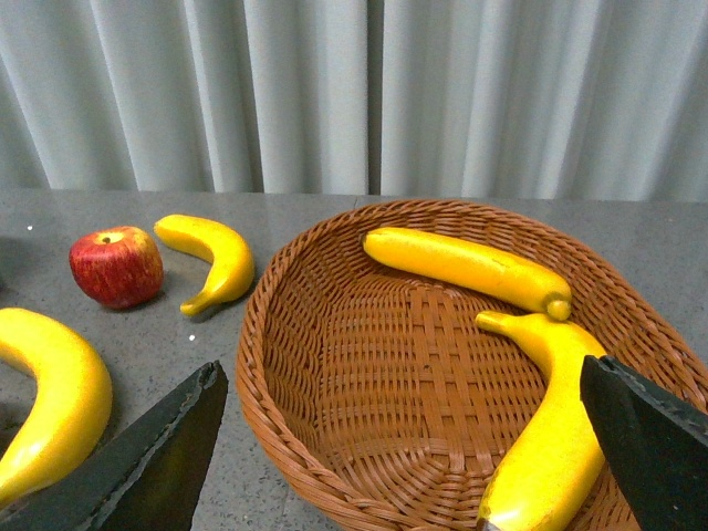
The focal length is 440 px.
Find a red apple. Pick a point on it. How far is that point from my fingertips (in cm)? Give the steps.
Where the fingertips would meet: at (389, 369), depth ≈ 10.0 cm
Red apple: at (116, 262), depth ≈ 36.1 cm
Ahead = object depth − fingertip depth = 36.1 − 10.0 = 26.1 cm
Right of the fingertips ≈ -20.4 cm
Down from the fingertips ≈ -2.9 cm
Total distance = √(ahead² + right² + down²) = √(26.1² + (-20.4)² + (-2.9)²) = 33.3 cm
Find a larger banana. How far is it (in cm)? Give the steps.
Pixel: (488, 270)
Edge pixels: (367, 233), (570, 297)
Apparent span = √((570 − 367)² + (297 − 233)²) = 213 px
Physical span ≈ 17.5 cm
Depth = focal length × physical span ÷ apparent span = 440 × 17.5 ÷ 213 = 36.2 cm
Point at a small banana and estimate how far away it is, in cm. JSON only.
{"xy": [62, 428], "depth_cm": 23.9}
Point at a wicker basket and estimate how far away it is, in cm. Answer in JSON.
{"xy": [387, 406], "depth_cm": 28.2}
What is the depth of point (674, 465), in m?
0.075
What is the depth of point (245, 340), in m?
0.261
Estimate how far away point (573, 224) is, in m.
0.550
